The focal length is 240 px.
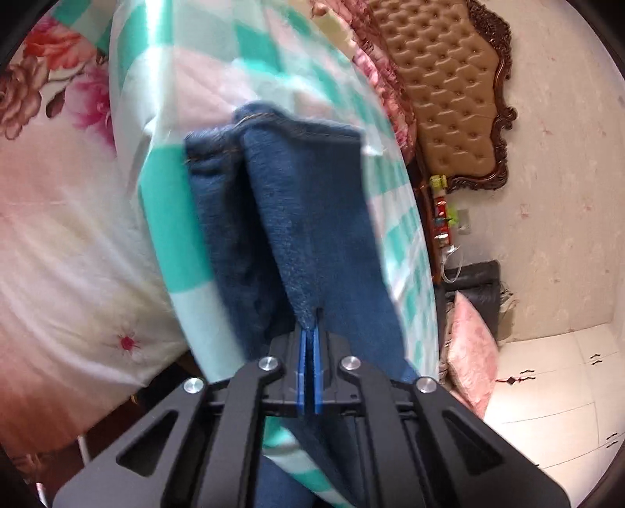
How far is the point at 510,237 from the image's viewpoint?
1229mm

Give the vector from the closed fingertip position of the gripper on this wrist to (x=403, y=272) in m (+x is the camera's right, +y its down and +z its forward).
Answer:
(0.141, -0.012, 0.221)

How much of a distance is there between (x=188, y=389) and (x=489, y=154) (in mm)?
1632

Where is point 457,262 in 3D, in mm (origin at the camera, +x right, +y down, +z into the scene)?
(915, 34, 1315)

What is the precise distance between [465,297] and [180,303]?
5.022 feet

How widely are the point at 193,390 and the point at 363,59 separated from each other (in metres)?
0.77

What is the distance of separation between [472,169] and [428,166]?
29.4 cm

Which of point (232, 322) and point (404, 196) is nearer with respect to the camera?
point (232, 322)

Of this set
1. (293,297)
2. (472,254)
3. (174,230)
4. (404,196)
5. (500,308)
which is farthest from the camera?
(472,254)

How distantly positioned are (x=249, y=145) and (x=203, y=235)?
0.04 m

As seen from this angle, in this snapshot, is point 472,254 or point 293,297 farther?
point 472,254

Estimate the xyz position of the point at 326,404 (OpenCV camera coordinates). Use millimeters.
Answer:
(5, 47, 67)

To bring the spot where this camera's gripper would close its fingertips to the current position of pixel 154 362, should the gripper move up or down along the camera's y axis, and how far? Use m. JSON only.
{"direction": "down", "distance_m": 0.062}

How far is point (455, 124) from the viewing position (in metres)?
1.10

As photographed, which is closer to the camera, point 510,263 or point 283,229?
point 283,229

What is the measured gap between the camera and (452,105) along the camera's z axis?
1.05 metres

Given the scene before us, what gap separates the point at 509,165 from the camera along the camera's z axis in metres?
1.05

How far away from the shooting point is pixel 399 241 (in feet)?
1.18

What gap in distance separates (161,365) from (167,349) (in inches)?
0.69

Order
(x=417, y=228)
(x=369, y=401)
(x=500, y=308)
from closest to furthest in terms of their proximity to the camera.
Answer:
(x=369, y=401)
(x=417, y=228)
(x=500, y=308)

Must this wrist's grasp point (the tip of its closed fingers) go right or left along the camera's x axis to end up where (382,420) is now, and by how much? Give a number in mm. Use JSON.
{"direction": "right", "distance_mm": 20}

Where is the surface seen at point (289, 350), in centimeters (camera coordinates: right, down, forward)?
(-0.9, 3.7, 9.1)

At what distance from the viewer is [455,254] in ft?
4.32

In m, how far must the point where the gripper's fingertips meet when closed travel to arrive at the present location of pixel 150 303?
0.14

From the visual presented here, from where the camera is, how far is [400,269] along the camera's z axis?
340mm

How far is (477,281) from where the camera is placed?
1247 mm

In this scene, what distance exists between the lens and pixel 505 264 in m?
1.30
